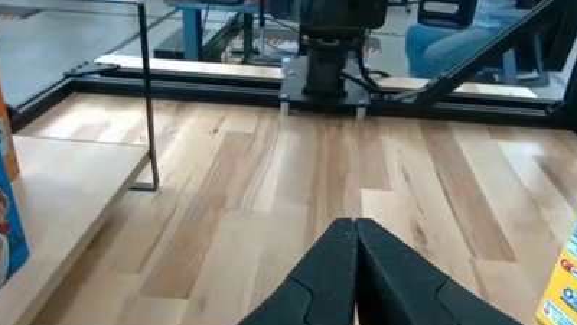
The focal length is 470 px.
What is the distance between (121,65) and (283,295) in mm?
762

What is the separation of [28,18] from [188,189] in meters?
5.12

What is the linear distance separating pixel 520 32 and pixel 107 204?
1.764 feet

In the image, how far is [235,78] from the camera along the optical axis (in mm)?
735

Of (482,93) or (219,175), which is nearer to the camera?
(219,175)

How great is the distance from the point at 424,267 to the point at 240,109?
1.997 ft

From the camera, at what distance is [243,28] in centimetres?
278.9

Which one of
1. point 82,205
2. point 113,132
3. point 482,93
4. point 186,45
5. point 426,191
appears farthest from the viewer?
point 186,45

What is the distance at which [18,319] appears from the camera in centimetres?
27.3

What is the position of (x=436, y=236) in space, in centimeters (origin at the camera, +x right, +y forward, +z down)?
(13.7, 42.4, 6.8)

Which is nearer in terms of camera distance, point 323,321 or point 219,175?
point 323,321

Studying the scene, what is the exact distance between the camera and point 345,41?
0.63 meters

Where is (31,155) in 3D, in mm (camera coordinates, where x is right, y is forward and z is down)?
(-231, 433, -7)

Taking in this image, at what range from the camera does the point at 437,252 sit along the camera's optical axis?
40.5 cm

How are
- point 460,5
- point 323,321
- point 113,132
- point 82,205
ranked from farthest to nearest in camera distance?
point 113,132 > point 82,205 > point 460,5 > point 323,321

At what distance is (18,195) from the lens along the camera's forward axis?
378 mm

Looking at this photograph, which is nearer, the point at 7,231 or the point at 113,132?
the point at 7,231

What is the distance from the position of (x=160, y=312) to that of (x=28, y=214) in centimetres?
12.5

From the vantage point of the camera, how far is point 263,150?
1.842ft

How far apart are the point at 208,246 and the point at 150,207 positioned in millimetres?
83

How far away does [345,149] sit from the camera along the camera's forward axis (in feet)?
1.88

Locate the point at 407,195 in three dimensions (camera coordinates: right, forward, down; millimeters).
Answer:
(125, 483, 35)

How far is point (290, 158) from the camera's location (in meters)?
0.55
